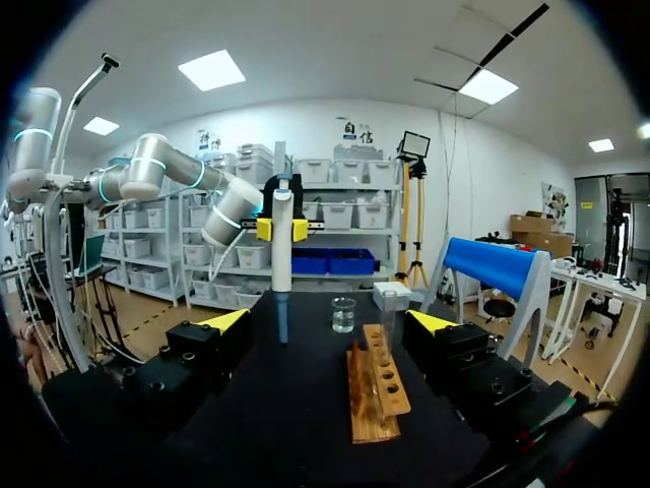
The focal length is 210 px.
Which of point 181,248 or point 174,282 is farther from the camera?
point 174,282

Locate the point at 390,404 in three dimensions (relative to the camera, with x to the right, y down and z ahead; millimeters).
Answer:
(75, 205, 196)

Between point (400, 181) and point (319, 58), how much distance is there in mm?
1483

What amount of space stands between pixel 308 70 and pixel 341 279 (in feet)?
7.56

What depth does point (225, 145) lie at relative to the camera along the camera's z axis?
2.42 metres

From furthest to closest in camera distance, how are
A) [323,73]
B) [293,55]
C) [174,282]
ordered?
1. [174,282]
2. [323,73]
3. [293,55]

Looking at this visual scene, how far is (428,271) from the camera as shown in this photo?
2.52 m

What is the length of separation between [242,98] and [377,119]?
5.833 feet

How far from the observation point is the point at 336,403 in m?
0.28

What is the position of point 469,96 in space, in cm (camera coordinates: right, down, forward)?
(174.1, -175.2, 179.5)

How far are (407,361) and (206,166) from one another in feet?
2.75

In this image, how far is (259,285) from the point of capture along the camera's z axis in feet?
7.18

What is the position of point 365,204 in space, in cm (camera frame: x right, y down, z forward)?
(31.7, -28.9, 187.9)

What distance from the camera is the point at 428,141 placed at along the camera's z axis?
5.516ft

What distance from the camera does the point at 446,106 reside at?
2199mm

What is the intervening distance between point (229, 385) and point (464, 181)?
10.317 feet

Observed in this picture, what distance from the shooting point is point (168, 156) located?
18.11 inches

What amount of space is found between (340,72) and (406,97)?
3.075 feet

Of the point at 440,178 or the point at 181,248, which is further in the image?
the point at 440,178

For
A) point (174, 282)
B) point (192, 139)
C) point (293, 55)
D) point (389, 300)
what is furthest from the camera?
point (192, 139)

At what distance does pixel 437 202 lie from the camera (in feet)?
8.11

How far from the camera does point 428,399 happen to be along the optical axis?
0.27 m

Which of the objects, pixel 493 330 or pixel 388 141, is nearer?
pixel 493 330
